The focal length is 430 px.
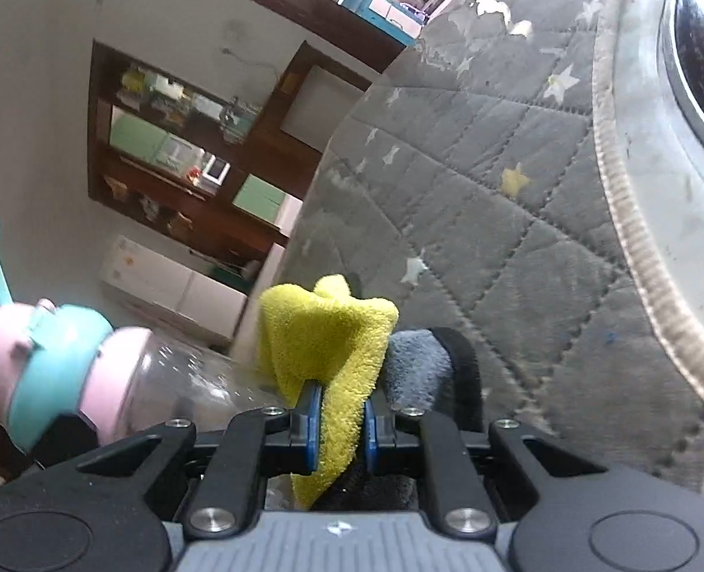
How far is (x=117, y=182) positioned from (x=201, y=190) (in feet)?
3.15

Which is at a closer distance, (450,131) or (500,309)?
(500,309)

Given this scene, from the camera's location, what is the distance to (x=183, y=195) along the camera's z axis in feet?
13.65

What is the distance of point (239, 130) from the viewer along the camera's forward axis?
98.61 inches

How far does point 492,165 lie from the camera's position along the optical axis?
0.23 meters

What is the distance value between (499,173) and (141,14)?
286.7 cm

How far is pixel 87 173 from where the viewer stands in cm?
381.6

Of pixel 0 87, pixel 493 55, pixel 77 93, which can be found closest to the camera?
pixel 493 55

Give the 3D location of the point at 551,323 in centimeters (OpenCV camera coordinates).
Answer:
(7.4, 1.4, 15.0)

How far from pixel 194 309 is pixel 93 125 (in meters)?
2.01

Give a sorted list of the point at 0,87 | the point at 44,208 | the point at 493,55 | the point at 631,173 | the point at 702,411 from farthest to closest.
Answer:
the point at 44,208, the point at 0,87, the point at 493,55, the point at 631,173, the point at 702,411

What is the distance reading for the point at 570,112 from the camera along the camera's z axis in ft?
0.59

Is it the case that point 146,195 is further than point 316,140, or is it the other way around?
point 146,195

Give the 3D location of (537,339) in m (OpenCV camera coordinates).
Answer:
(0.070, 0.020, 0.153)

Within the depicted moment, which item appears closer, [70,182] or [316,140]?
[316,140]

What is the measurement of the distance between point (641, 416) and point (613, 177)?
9.2cm

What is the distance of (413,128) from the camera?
366 mm

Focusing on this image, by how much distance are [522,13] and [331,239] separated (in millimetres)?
271

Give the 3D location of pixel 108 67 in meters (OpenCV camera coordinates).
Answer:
(-1.791, -1.627, 2.567)

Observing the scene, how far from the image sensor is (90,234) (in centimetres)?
404.7

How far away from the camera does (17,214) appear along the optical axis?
10.360 feet

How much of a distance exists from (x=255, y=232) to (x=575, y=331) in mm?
4296

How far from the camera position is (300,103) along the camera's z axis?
8.265 feet
